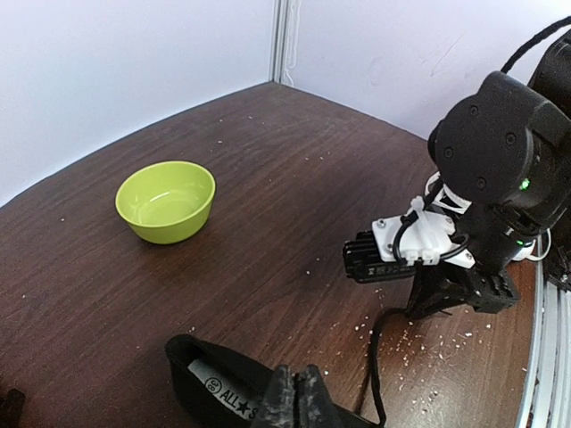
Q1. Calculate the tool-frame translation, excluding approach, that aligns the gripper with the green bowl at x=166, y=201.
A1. Move 6.3 in left and 1.2 in down.

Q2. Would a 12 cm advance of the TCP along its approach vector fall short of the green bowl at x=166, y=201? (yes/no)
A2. yes

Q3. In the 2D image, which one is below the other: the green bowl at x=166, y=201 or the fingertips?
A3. In the 2D image, the fingertips are below the green bowl at x=166, y=201.

